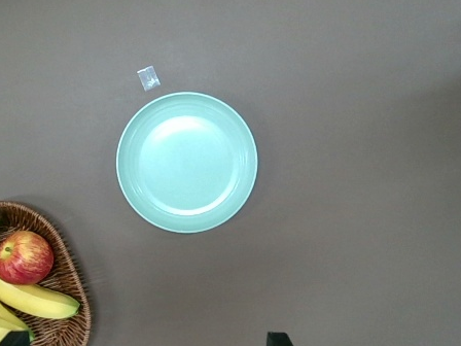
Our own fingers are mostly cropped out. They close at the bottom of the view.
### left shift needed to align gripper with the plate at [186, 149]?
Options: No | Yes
No

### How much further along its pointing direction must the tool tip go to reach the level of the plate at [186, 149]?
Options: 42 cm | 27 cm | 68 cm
42 cm

